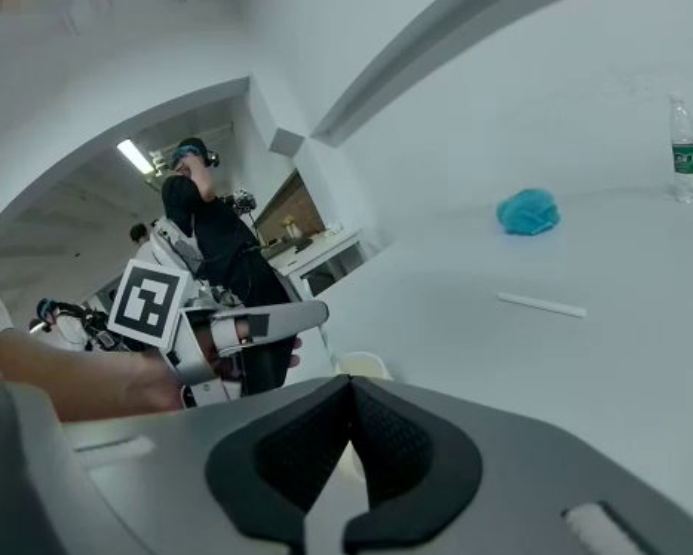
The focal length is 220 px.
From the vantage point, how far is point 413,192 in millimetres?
1179

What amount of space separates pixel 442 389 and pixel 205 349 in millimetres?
245

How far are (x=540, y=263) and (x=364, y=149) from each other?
4.152 ft

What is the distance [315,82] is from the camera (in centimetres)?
105.3

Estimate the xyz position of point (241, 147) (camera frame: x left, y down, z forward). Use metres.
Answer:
(1.714, -2.073, 3.124)

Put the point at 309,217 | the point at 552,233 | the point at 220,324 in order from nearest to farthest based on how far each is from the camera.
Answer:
the point at 220,324, the point at 552,233, the point at 309,217

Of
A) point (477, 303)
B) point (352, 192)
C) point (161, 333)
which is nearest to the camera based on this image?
point (161, 333)

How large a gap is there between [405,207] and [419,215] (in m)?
0.107

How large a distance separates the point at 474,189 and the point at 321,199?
113.5 centimetres

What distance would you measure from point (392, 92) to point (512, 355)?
3.992ft

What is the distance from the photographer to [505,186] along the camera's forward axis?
0.754m

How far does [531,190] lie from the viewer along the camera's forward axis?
42.9cm

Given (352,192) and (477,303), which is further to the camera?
(352,192)

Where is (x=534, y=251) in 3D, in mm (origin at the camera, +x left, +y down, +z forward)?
(-361, -47, 351)

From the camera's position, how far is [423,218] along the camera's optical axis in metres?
1.226

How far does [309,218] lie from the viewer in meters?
2.685

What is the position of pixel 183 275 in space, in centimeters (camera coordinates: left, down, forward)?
(13.2, -0.1, 16.1)

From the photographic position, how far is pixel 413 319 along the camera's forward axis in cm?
37.3

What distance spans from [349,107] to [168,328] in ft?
4.841

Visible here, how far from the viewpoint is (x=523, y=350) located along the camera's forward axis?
0.212 meters

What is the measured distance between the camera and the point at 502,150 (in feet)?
2.244

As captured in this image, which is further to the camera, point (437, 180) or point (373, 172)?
point (373, 172)

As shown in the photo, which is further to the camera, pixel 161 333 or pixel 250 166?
pixel 250 166
